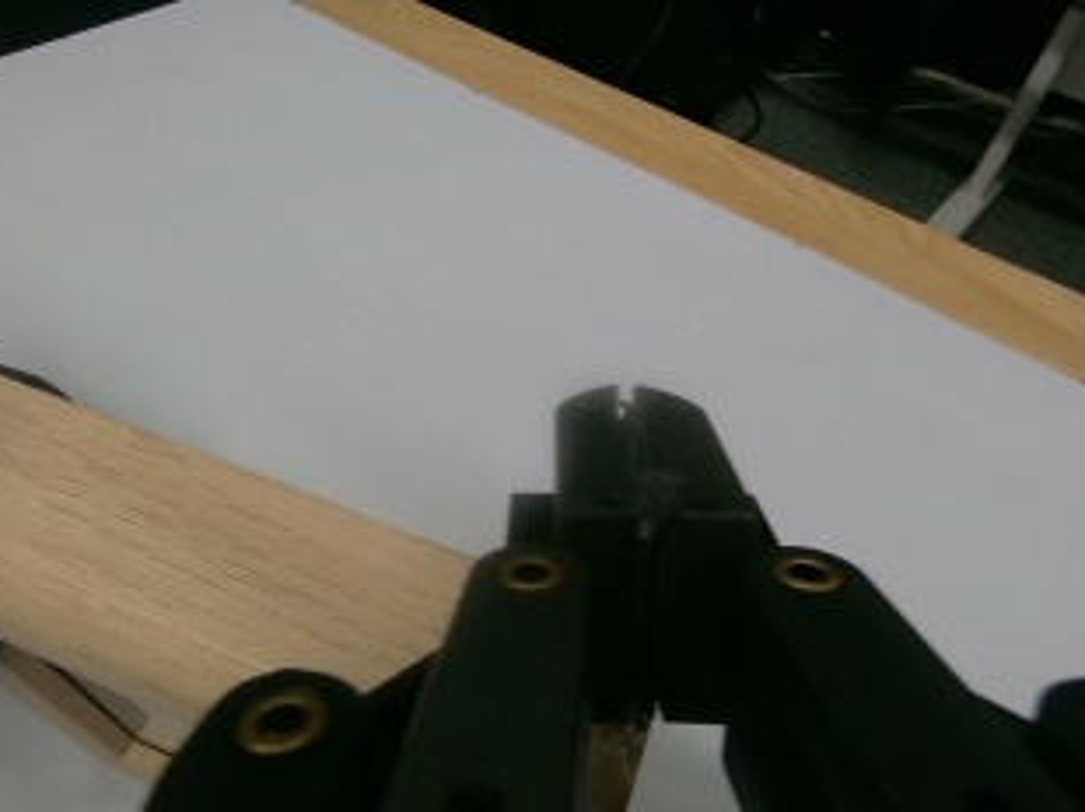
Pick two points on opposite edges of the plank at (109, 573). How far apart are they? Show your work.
True size ≈ 2.8 cm
Endpoints: (73, 668), (162, 440)
Apparent size = √((162 − 73)² + (668 − 440)²) = 245 px
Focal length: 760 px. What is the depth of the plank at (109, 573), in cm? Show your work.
Distance = focal length × true size ÷ apparent size = 760 × 2.8 ÷ 245 = 8.7 cm
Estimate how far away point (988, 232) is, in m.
1.45
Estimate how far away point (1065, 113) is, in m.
1.61
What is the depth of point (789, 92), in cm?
170.2
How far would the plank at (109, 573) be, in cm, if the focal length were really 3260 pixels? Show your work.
Distance = focal length × true size ÷ apparent size = 3260 × 2.8 ÷ 245 = 37.3 cm
